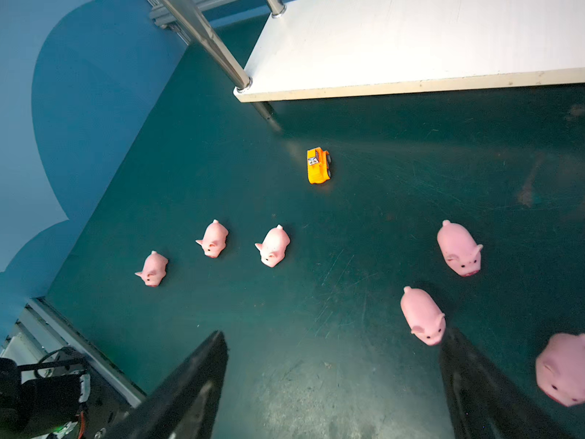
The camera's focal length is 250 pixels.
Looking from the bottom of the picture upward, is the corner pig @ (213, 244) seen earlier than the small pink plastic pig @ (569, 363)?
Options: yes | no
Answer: no
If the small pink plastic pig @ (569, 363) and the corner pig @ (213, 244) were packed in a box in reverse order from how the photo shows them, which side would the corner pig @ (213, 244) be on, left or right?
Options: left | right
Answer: right
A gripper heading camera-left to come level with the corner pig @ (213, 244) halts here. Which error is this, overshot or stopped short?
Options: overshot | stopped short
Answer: stopped short
